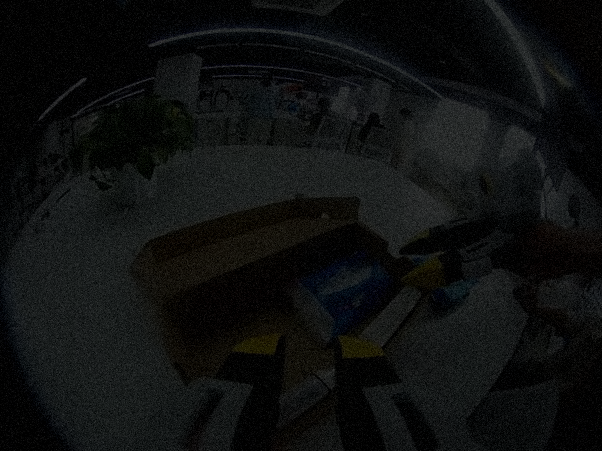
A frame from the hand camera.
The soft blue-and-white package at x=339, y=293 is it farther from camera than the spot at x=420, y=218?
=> No
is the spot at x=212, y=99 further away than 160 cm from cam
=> Yes
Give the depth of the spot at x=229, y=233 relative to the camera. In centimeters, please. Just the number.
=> 32.1
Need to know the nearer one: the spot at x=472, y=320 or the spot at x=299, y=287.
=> spot at x=299, y=287
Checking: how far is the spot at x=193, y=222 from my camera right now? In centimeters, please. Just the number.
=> 36.2
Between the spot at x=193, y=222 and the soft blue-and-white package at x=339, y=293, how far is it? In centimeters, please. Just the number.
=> 32.8
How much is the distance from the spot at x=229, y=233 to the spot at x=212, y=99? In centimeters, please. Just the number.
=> 541.1
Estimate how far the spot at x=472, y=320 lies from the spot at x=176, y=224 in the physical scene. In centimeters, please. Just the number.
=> 65.5
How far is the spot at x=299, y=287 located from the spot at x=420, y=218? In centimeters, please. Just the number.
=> 53.4
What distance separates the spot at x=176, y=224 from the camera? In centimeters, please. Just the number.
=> 34.8
